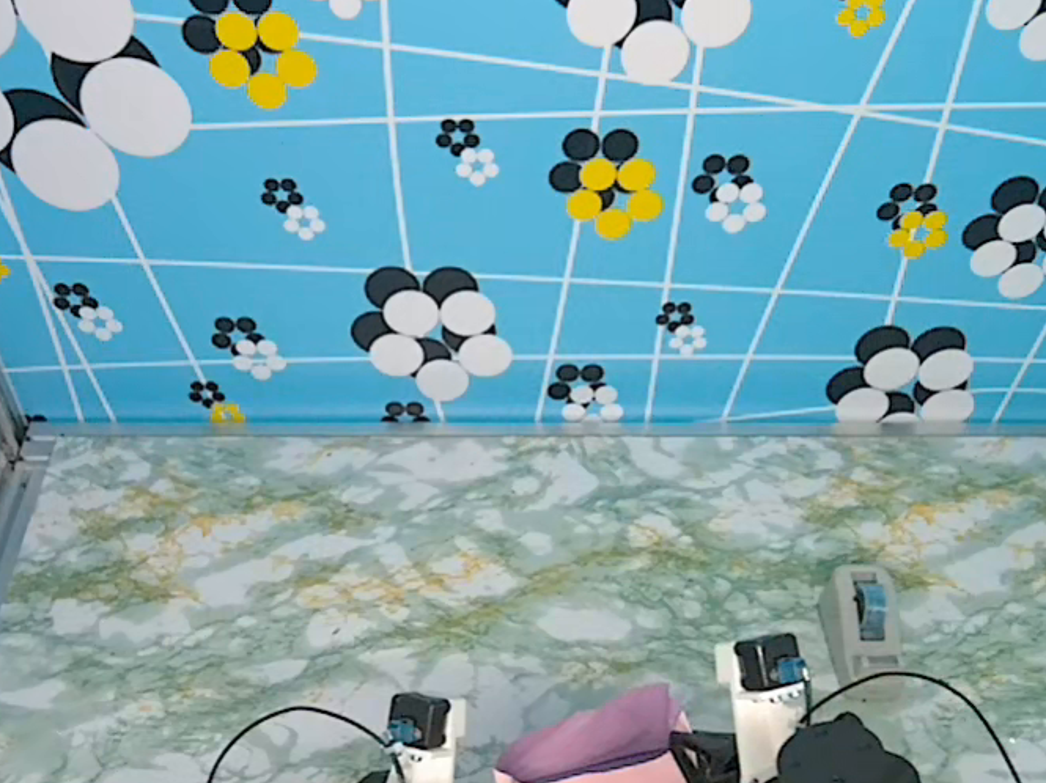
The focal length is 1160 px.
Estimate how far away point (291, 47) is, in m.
0.957
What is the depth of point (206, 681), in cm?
103.9
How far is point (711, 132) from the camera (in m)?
1.006
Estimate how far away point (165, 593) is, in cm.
109.9
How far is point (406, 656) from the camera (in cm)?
105.5
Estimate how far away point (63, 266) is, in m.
1.114
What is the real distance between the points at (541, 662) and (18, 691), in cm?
47.0
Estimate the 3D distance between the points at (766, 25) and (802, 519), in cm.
46.3
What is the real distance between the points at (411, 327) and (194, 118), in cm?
28.8
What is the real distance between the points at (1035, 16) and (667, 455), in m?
0.508
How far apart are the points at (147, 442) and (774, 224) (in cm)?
67.0
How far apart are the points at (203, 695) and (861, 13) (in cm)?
79.6
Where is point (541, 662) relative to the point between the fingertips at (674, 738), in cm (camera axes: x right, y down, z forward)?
-8.2, -2.6, 24.1
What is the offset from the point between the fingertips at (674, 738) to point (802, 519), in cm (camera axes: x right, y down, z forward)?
18.4, -15.8, 34.7
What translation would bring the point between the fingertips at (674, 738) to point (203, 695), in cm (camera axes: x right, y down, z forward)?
-38.4, 0.1, 21.9
